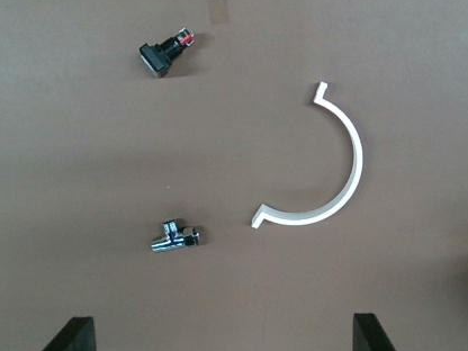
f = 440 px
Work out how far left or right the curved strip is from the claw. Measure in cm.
right by 2.5
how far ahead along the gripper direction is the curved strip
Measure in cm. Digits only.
37.3
